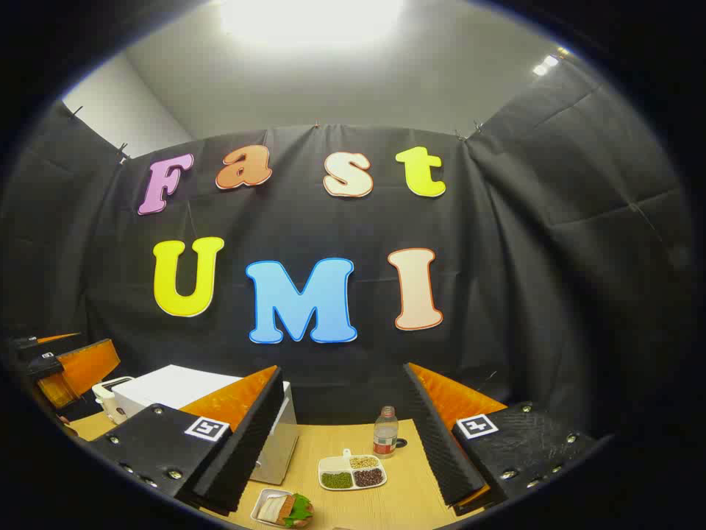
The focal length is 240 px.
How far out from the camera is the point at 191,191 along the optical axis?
719mm

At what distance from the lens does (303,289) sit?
72.5 centimetres

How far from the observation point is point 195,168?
737mm

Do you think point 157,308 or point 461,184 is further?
point 461,184

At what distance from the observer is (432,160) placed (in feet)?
2.808

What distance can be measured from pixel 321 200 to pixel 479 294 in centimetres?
67.5

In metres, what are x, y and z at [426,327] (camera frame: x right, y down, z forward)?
(0.248, 0.234, 0.740)

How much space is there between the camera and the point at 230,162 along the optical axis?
759 mm

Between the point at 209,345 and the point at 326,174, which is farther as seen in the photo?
the point at 326,174

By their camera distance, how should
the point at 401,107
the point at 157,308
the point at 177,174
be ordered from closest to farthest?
the point at 157,308, the point at 177,174, the point at 401,107

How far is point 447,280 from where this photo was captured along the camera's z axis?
773mm

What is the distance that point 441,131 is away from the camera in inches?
37.57

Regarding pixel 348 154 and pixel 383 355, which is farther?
pixel 348 154

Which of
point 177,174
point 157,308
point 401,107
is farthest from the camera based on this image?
point 401,107

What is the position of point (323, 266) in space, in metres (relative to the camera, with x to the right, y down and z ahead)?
(-0.094, 0.007, 0.743)

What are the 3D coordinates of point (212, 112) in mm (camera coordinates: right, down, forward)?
(-1226, -1582, 1390)

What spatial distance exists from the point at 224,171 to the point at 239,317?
622 mm

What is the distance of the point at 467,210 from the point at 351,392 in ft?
2.813

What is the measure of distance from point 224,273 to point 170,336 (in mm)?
357

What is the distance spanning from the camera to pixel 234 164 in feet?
2.486

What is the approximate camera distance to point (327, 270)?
2.437ft

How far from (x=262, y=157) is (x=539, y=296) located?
1.140 meters

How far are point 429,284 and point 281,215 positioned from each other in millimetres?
566
